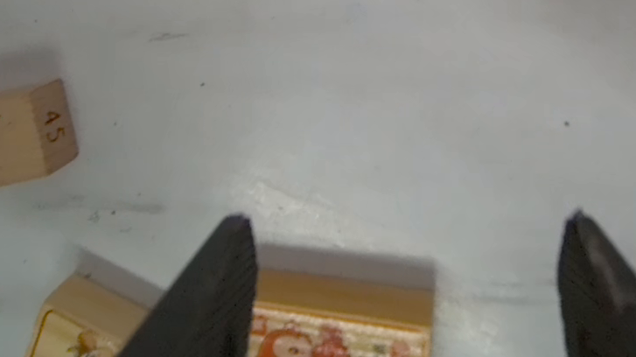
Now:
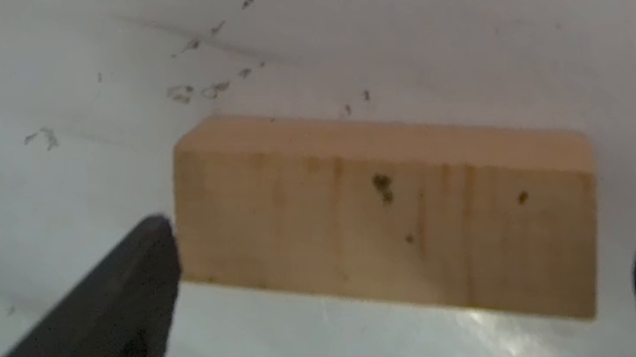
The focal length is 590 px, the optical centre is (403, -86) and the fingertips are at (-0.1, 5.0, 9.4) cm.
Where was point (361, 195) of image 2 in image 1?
out of view
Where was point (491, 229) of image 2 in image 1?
out of view
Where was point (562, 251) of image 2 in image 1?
[22, 140]
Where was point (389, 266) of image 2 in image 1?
out of view
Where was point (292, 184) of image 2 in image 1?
out of view
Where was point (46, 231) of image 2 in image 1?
out of view
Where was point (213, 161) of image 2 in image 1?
out of view
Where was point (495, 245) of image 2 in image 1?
out of view
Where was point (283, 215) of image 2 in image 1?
out of view
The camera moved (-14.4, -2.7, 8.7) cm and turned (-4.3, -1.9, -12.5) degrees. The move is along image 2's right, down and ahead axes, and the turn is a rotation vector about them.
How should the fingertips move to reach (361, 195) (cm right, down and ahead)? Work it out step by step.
Match in image 1: out of view, so can't triangulate
Estimated depth ≈ 10.2 cm
Right of the camera ≈ -0.7 cm
Down from the camera ≈ 4.5 cm
From the fingertips = (right, down, depth) - fingertips = (-0.7, 4.5, 10.2) - (-0.1, 5.0, 9.4) = (-0.6, -0.5, 0.8) cm
Would closing now pinch that exact spot? maybe
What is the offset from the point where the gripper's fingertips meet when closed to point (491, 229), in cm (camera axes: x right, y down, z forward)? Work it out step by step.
Match in image 1: out of view, so can't triangulate
Estimated depth ≈ 9.9 cm
Right of the camera ≈ 1.5 cm
Down from the camera ≈ 4.9 cm
From the fingertips = (right, down, depth) - fingertips = (1.5, 4.9, 9.9) - (-0.1, 5.0, 9.4) = (1.6, -0.1, 0.5) cm
Would closing now pinch that exact spot? yes
